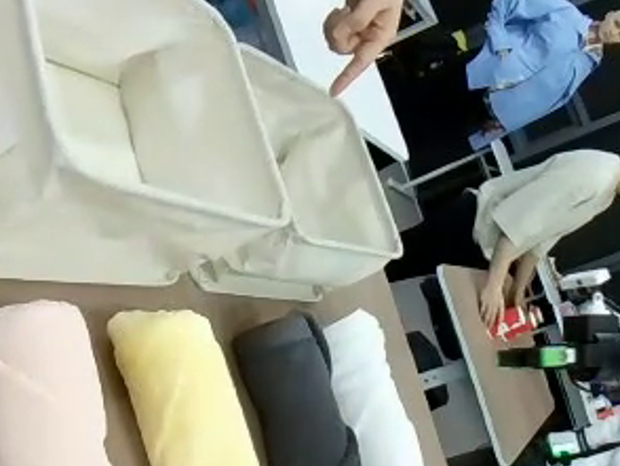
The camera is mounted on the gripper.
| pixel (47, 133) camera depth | 41.0 centimeters |
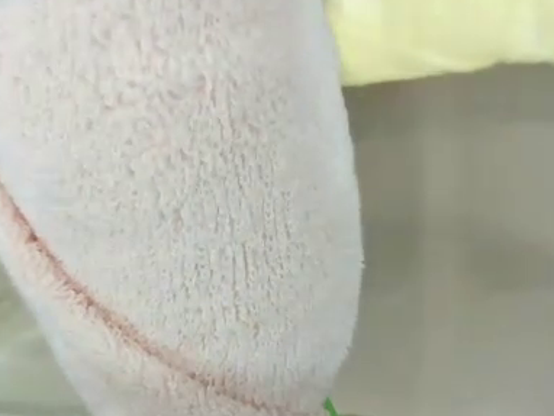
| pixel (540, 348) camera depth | 36.2 centimeters |
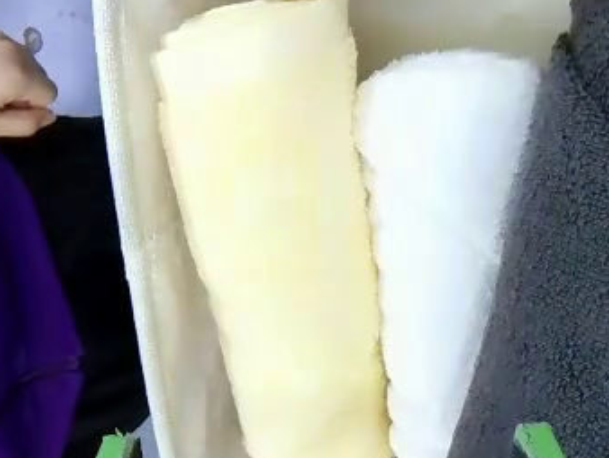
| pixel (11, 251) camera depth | 50.4 centimeters |
